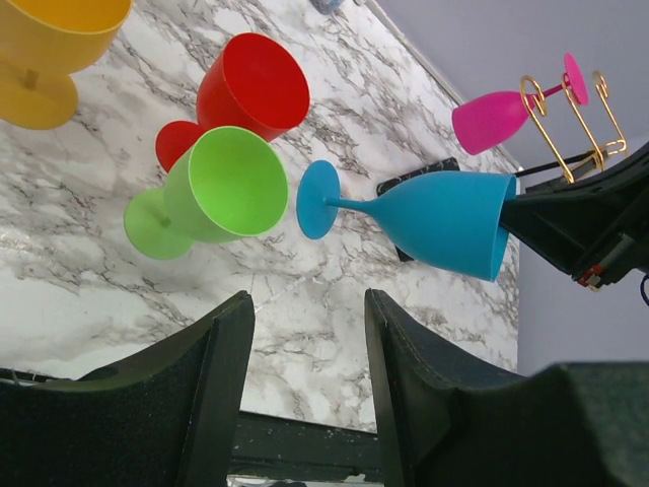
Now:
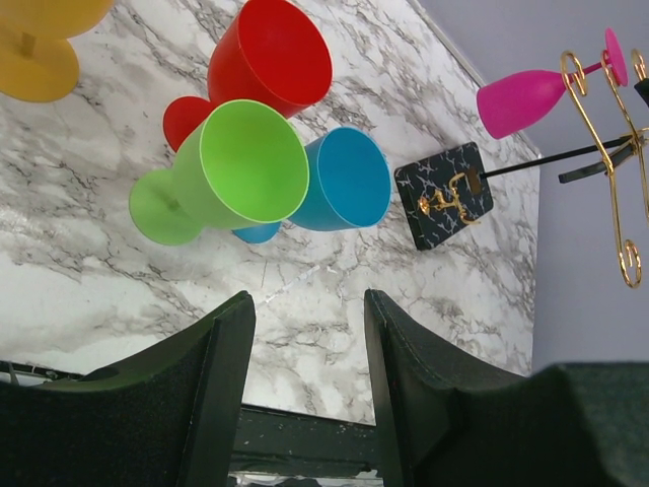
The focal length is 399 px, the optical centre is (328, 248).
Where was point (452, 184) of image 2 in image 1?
hidden
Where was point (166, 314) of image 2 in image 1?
[159, 324]
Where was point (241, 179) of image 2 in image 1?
[228, 196]
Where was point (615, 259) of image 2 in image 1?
hidden
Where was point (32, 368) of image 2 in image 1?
[33, 376]
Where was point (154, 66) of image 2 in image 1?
[147, 93]
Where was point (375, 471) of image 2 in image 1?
[363, 475]
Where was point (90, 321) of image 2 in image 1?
[88, 331]
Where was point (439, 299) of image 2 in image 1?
[423, 308]
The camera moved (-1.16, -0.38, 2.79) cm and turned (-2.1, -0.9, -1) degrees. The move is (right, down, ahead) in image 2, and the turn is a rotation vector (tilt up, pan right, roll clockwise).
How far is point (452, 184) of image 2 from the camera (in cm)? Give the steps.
Same point in image 1: hidden, so can't triangulate
Estimated depth ≈ 69.7 cm
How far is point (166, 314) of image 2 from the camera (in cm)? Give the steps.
Same point in image 1: (159, 324)
Lens distortion: small
Corrected for the turn = (159, 324) rotated by (2.1, 0.9, 1) degrees = (166, 306)
Disparity in y = 306 - 314 = -8 px, too small to triangulate
Estimated depth ≈ 37.3 cm
